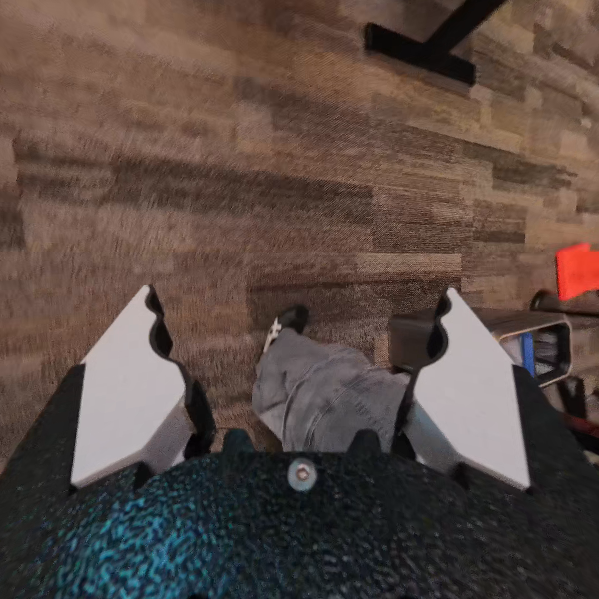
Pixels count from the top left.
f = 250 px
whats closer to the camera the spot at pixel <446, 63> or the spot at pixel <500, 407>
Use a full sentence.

In this photo, of the spot at pixel <446, 63> and the spot at pixel <500, 407>, the one closer to the camera is the spot at pixel <500, 407>.

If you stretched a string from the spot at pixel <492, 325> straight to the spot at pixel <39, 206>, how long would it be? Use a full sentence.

The estimated distance from the spot at pixel <39, 206> to the spot at pixel <492, 325> is 1235 mm.

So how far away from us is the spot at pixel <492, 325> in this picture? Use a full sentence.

The spot at pixel <492, 325> is at a depth of 746 mm.

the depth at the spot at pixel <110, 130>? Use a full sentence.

Measured from the camera, the spot at pixel <110, 130> is 638 mm away.

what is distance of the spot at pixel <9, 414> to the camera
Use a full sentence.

The image puts the spot at pixel <9, 414> at a depth of 599 mm.

